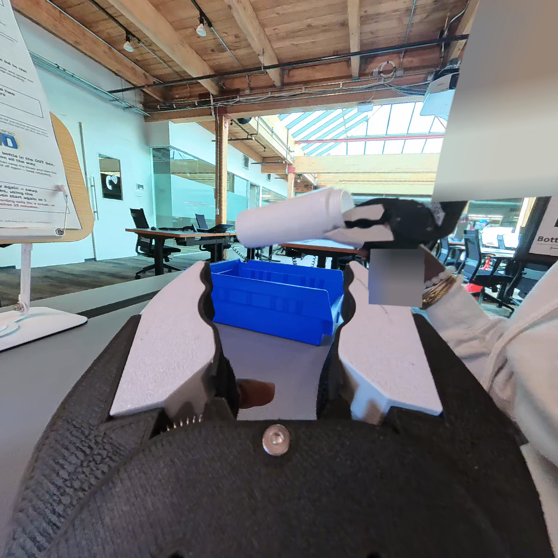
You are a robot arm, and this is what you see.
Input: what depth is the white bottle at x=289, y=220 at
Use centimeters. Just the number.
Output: 31.8
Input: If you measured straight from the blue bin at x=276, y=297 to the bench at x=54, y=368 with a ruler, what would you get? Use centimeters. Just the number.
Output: 30.9
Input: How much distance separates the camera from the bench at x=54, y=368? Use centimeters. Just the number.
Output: 29.7
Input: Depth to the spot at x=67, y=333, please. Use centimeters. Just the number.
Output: 38.6
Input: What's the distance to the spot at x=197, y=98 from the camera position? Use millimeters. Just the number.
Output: 4594
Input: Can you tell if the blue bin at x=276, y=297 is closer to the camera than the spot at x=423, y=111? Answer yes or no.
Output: Yes.
